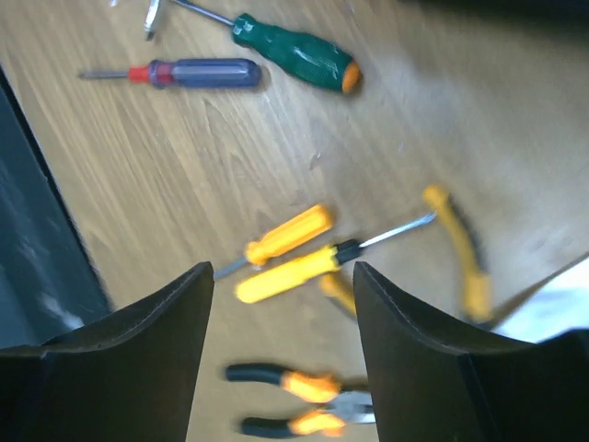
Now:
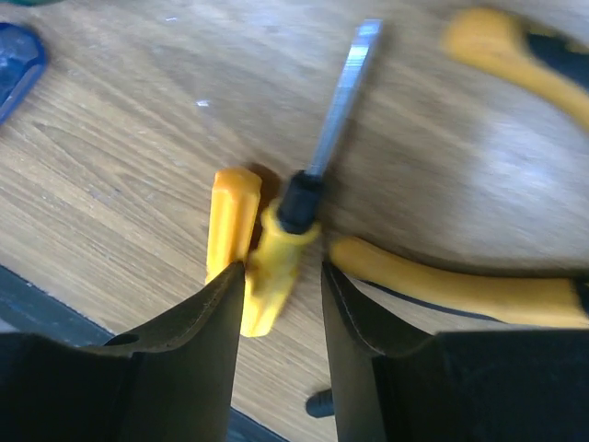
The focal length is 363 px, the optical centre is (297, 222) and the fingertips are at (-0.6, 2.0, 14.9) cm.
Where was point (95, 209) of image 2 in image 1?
[190, 162]
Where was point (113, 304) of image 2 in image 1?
[120, 227]
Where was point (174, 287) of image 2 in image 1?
[196, 239]
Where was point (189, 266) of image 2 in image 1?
[223, 229]
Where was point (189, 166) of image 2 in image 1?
[282, 176]
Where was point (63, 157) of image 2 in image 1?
[203, 125]
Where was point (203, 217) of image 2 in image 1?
[264, 206]
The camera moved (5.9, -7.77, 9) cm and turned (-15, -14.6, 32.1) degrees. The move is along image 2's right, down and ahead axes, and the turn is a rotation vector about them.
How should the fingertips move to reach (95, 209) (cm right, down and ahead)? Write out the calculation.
Match in image 1: (190, 162)
Lens distortion: small
Without the rotation = (190, 162) rotated by (15, 14.6, -32.1) degrees = (236, 112)
Shift in x = 236 - 95 = 141 px
Pixels from centre = 236 - 297 = -61 px
Depth = (focal length * move right - pixels from centre * move ahead) / shift = (363 * 5.9 - (-61) * 9) / 141 = (2141.7 - (-549)) / 141 = 2690.7 / 141 = 19.1 cm
Right of the camera = (x - centre x) * depth / focal length = (95 - 297) * 19.1 / 363 = -10.6 cm
Down from the camera = (y - centre y) * depth / focal length = (209 - 222) * 19.1 / 363 = -0.7 cm
From the fingertips = (right, down, depth) - fingertips = (-10.6, -0.7, 19.1) - (-0.6, 2.0, 14.9) = (-10.0, -2.7, 4.2) cm
Between the fingers? no
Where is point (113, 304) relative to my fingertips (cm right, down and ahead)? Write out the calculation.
Match in image 1: (120, 227)
Lens distortion: small
Without the rotation = (120, 227) rotated by (15, 14.6, -32.1) degrees = (222, 201)
Shift in x = 222 - 113 = 109 px
Pixels from centre = 222 - 297 = -75 px
Depth = (focal length * move right - pixels from centre * move ahead) / shift = (363 * 5.9 - (-75) * 9) / 109 = (2141.7 - (-675)) / 109 = 2816.7 / 109 = 25.8 cm
Right of the camera = (x - centre x) * depth / focal length = (113 - 297) * 25.8 / 363 = -13.1 cm
Down from the camera = (y - centre y) * depth / focal length = (304 - 222) * 25.8 / 363 = 5.8 cm
From the fingertips = (right, down, depth) - fingertips = (-13.1, 5.8, 25.8) - (-0.6, 2.0, 14.9) = (-12.5, 3.8, 10.9) cm
Between the fingers? no
